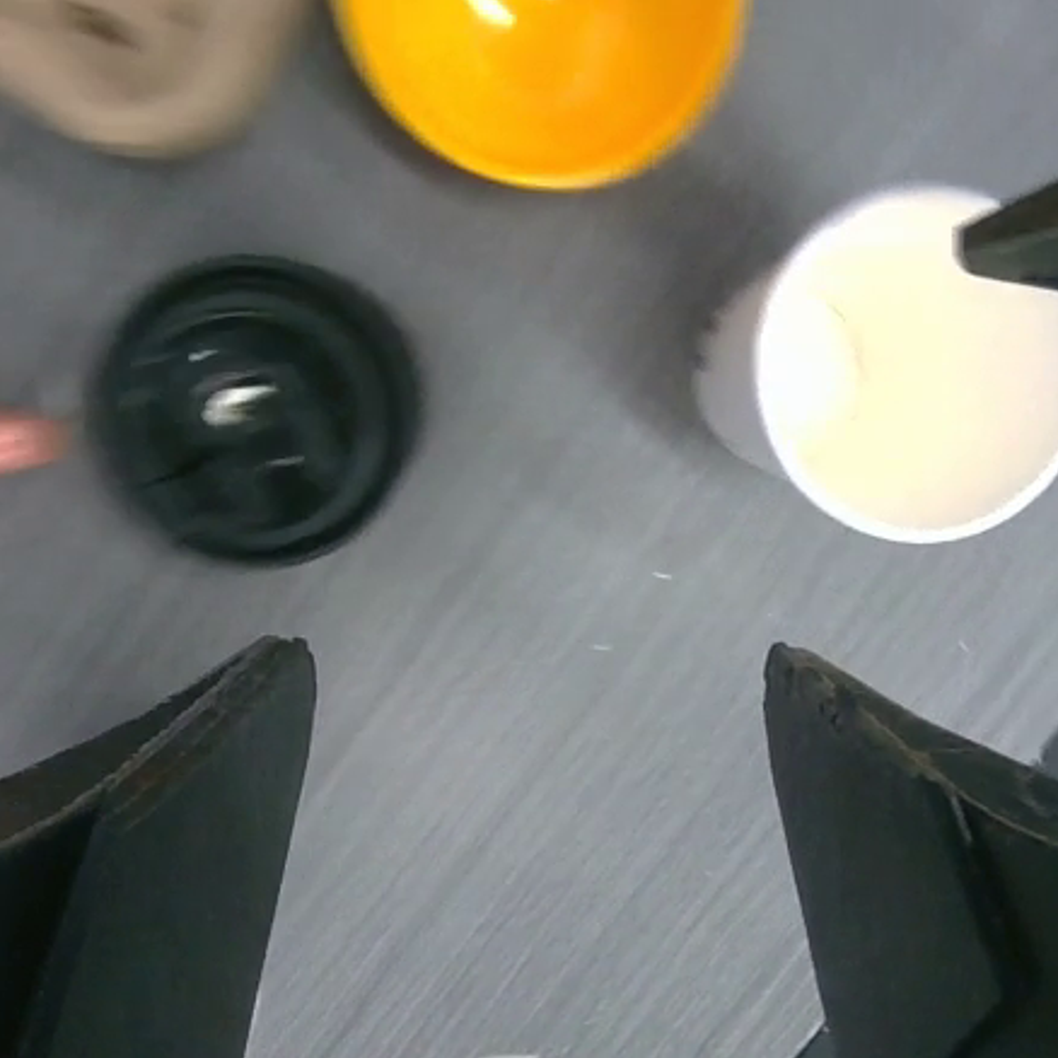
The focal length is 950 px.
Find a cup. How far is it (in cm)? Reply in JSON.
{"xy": [815, 361], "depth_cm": 33.8}
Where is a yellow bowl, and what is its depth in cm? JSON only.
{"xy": [547, 71], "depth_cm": 29.7}
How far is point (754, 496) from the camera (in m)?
0.351
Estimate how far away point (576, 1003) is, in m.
0.372
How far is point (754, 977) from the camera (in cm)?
38.0
